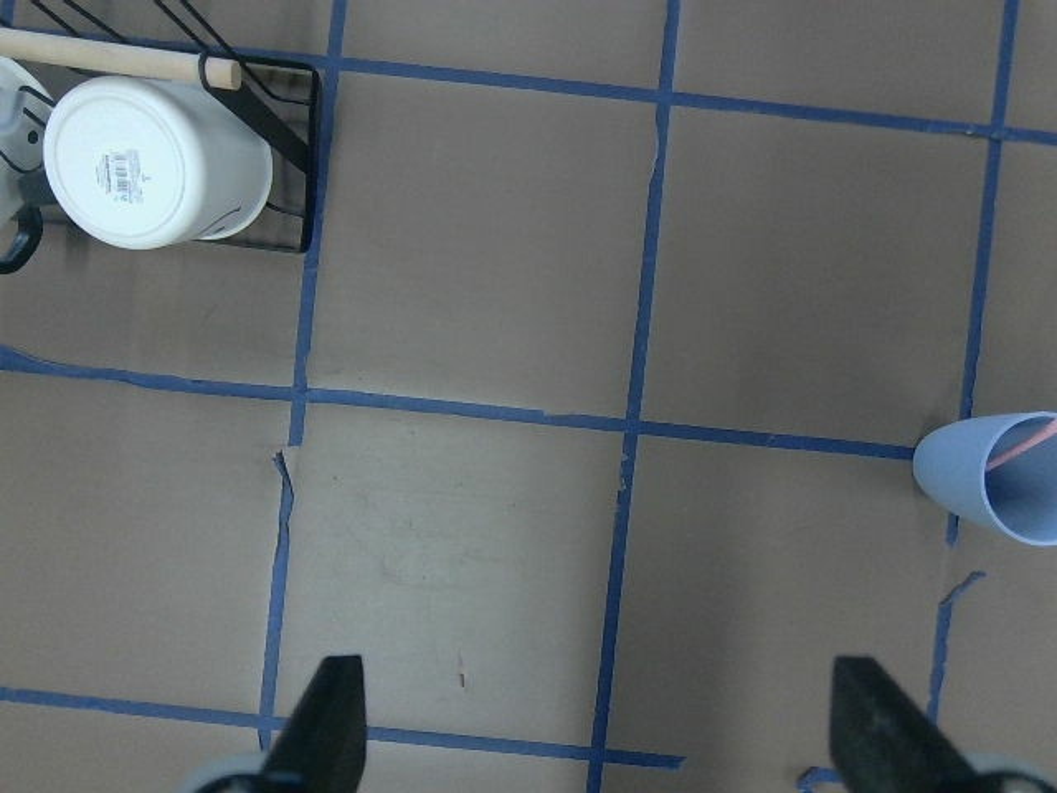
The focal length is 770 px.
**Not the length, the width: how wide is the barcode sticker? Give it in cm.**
2.5 cm

